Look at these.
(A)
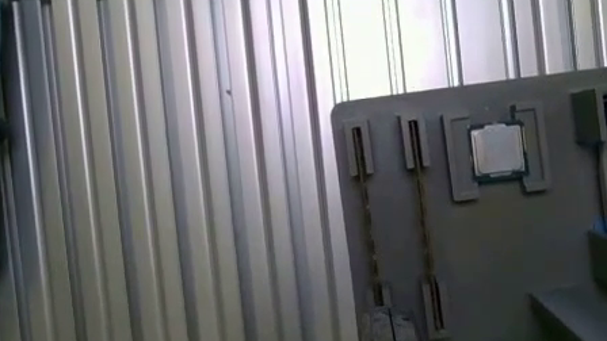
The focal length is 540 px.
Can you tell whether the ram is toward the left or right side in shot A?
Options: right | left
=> right
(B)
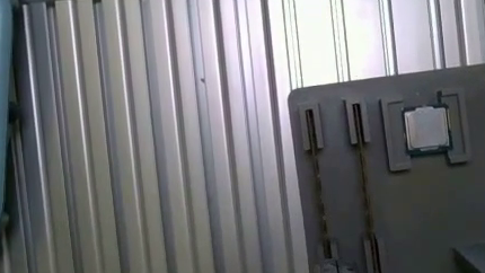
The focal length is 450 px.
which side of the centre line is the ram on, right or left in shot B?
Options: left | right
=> right
